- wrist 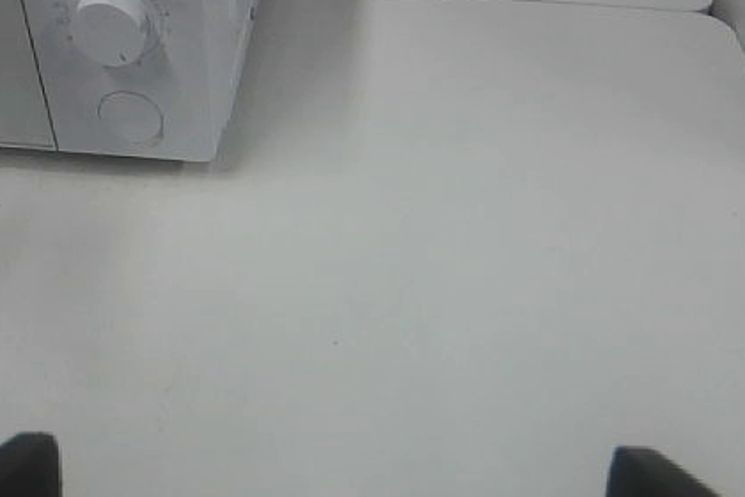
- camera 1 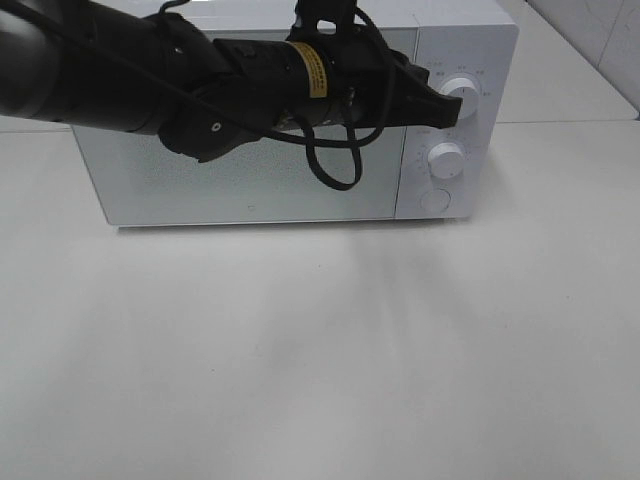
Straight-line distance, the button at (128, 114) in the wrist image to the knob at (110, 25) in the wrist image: 7 centimeters.
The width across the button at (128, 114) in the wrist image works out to 4 centimeters.
